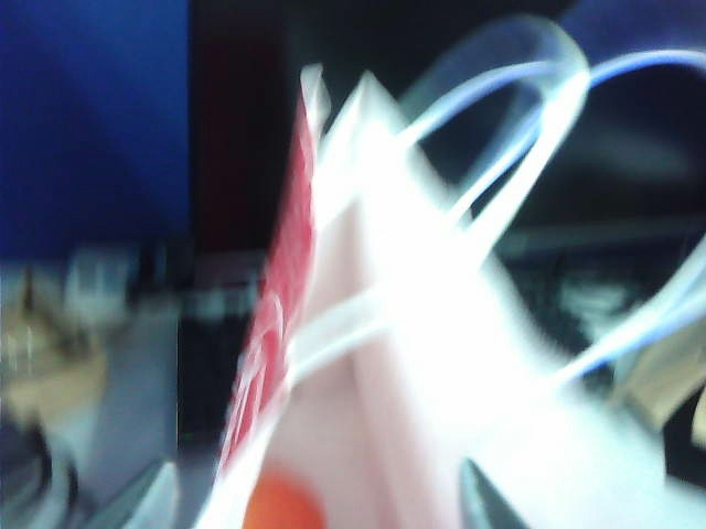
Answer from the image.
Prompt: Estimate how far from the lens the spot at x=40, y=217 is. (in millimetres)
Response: Somewhere near 517 millimetres.

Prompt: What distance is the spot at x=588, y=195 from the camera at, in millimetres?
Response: Estimated at 512 millimetres.

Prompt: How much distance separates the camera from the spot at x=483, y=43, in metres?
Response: It's about 0.356 metres away.

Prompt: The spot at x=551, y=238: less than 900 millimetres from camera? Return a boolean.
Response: true

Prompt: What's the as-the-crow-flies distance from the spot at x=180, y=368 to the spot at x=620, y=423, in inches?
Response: 17.1 inches

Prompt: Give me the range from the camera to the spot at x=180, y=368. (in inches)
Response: It's about 17.0 inches away.

